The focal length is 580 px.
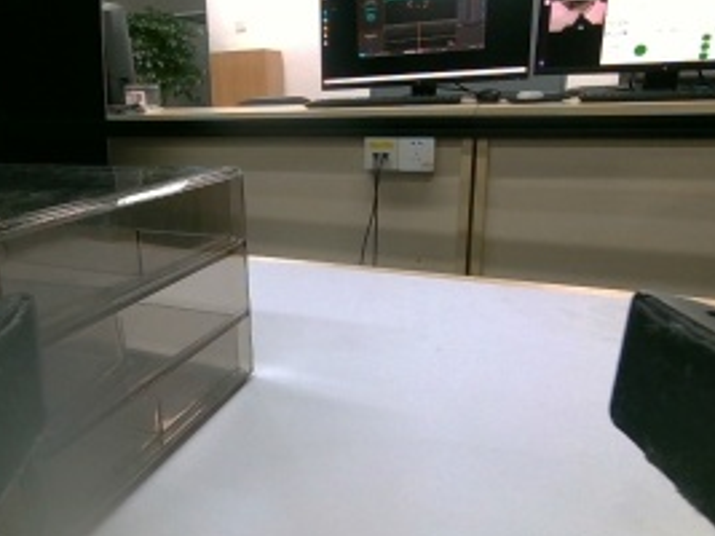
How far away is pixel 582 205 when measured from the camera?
3.897ft

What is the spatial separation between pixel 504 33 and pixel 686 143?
0.437 meters

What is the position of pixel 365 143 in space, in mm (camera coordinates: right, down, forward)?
(13, -268, 1272)

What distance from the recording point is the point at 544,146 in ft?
3.874

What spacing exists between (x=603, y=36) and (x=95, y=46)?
3.455 ft

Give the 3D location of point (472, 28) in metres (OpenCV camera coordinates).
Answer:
(0.248, -0.528, 1.331)

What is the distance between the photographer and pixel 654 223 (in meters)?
1.158

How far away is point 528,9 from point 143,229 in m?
1.251

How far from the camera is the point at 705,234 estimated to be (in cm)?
113.7

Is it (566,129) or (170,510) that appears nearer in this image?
(170,510)

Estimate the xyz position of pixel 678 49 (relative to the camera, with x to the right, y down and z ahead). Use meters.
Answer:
(0.605, -0.416, 1.205)

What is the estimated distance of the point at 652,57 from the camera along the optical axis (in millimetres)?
1221

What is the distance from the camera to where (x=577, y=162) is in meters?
1.173

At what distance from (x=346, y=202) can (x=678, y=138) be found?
24.84 inches

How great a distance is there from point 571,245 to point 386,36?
635 mm

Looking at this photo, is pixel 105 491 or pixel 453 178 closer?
pixel 105 491

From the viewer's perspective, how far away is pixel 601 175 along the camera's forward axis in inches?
45.96

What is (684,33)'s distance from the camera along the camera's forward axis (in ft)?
3.915

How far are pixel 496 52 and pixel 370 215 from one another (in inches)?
17.71

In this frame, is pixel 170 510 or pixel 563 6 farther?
pixel 563 6

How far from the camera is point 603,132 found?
1.147 meters
